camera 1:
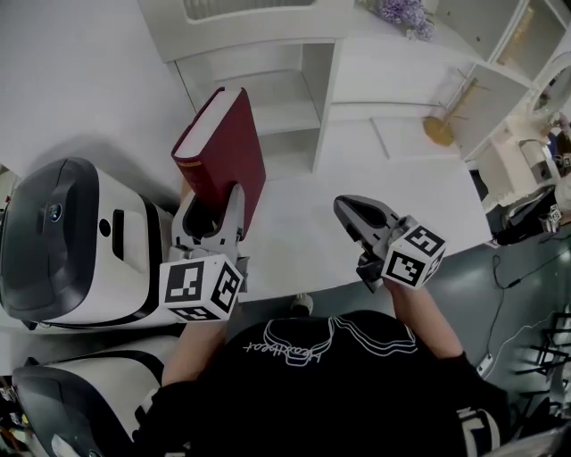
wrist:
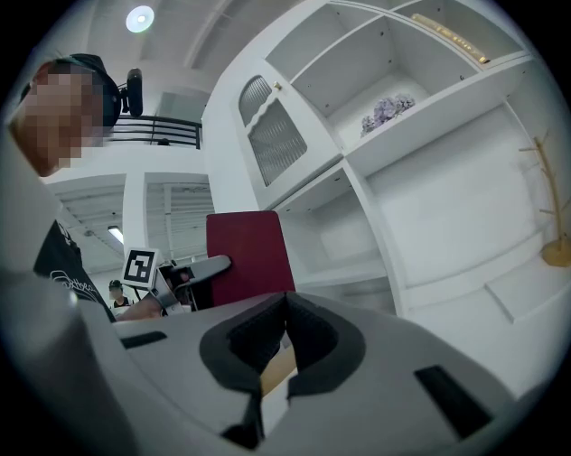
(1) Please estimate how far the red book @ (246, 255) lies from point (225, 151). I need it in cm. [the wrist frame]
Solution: Close to 125.1cm.
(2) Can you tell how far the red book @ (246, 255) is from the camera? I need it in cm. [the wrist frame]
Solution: 25.1cm from the camera.
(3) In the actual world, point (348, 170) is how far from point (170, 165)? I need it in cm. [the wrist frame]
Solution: Roughly 188.1cm in a straight line.
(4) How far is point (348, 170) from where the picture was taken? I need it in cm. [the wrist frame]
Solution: 25.5cm or so.
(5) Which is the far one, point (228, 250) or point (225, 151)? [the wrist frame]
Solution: Point (225, 151) is further away.
